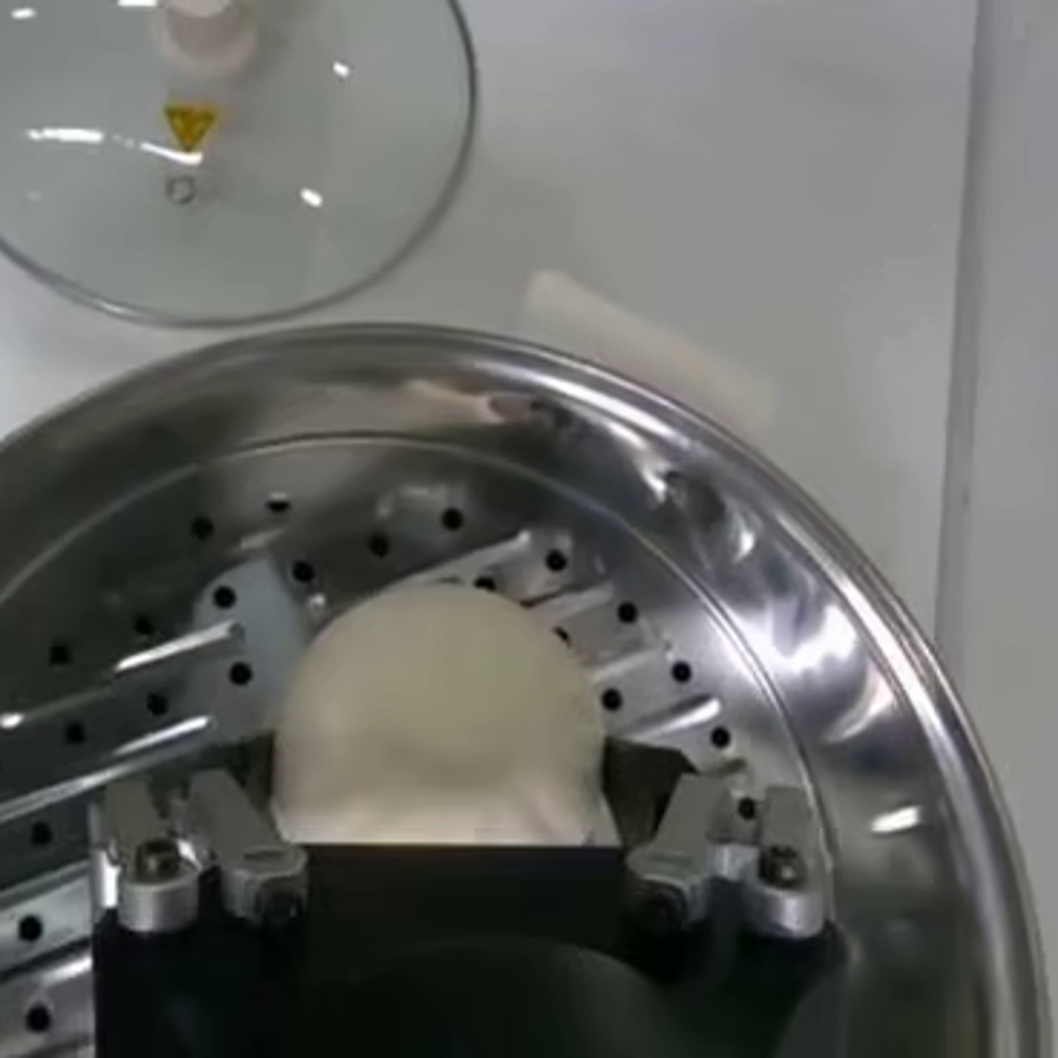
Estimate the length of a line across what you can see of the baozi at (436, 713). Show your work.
Actual size ≈ 7.8 cm
Edges: (283, 713), (602, 713)
Apparent size = 602 − 283 = 319 px
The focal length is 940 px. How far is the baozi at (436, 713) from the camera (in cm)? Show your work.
Distance from the camera = focal length × actual size / apparent size = 940 × 7.8 / 319 = 23.0 cm
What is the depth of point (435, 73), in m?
0.506
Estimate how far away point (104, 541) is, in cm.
27.7
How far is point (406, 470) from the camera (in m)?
0.297
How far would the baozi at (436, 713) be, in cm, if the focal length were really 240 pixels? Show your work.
Distance from the camera = focal length × actual size / apparent size = 240 × 7.8 / 319 = 5.9 cm
